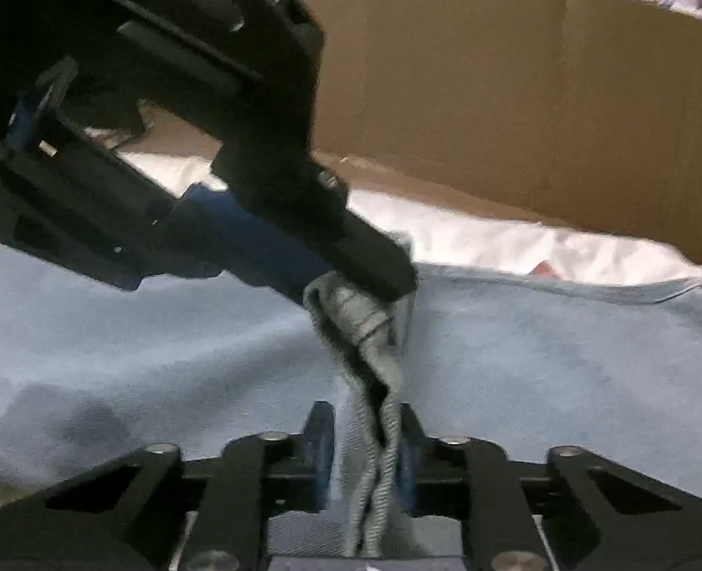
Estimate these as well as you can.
### Estimate depth: pixel (428, 262). (Unit: centimetres) No need to be exact.
37

### Is it pixel (561, 462) or pixel (612, 43) that's closer to the camera?
pixel (561, 462)

### I'd like to know the distance between pixel (305, 411) and pixel (428, 262). (Unit: centimetres) No need to be exact.
16

### Looking at this photo, what's the depth of pixel (698, 287)? (Unit: centimetres) No need to be exact.
31

### Estimate depth: pixel (106, 393). (Unit: centimetres) No need to be exact.
25

